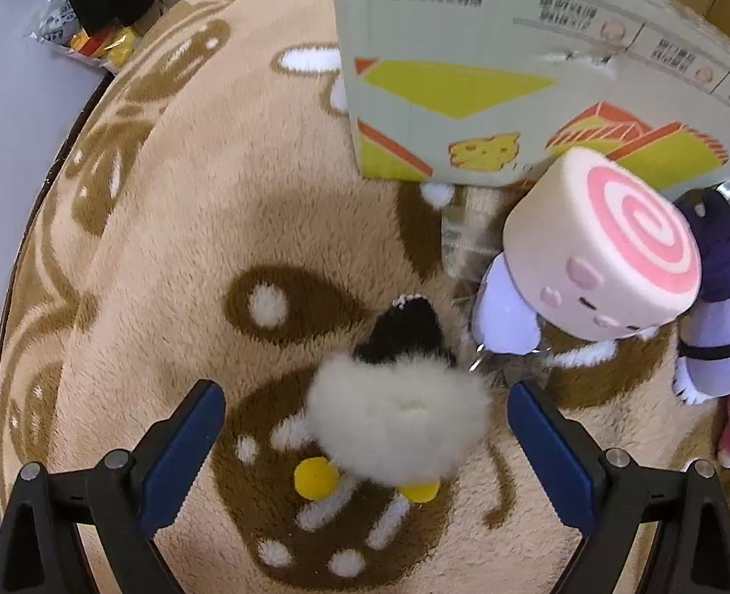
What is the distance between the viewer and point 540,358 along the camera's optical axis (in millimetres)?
141

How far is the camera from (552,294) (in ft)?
0.377

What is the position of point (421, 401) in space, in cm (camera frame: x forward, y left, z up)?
(9.6, -1.6, -2.9)

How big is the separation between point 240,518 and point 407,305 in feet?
0.399

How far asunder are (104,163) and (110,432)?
0.182 meters

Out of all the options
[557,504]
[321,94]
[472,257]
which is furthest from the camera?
[321,94]

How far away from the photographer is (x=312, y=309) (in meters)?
0.146

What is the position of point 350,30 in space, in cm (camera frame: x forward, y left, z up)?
(7.5, 0.4, 7.0)

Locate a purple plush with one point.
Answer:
(728,327)

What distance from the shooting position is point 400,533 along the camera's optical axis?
0.132 meters

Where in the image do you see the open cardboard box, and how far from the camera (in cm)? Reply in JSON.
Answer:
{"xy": [516, 40], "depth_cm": 7.0}

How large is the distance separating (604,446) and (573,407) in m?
0.028

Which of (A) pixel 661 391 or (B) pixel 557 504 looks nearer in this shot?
(B) pixel 557 504

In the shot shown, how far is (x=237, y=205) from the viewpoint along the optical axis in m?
0.159

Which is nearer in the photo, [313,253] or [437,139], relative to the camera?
[437,139]

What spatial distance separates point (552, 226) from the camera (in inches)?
4.09

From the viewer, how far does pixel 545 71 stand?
0.254 feet

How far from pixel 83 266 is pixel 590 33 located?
272 mm

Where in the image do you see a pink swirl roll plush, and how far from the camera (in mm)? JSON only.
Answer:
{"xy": [608, 252], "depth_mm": 89}

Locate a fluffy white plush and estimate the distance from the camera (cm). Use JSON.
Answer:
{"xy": [401, 426], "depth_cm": 9.5}

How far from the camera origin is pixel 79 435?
5.68 inches
